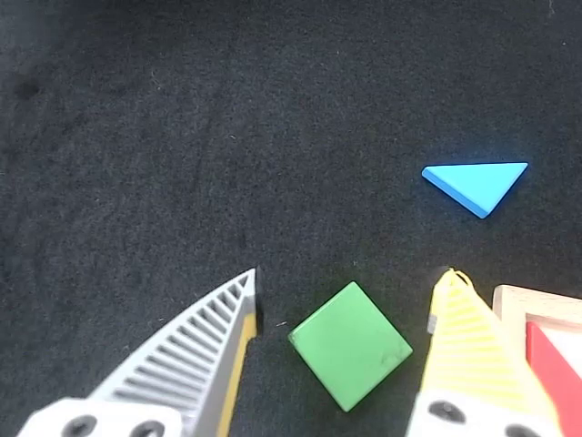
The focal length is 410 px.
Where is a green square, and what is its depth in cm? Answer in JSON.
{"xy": [351, 344], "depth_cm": 16.1}
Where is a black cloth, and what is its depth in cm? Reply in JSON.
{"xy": [136, 137], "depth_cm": 20.7}
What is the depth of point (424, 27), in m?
0.230
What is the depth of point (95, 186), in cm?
19.7
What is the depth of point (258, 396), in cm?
16.2
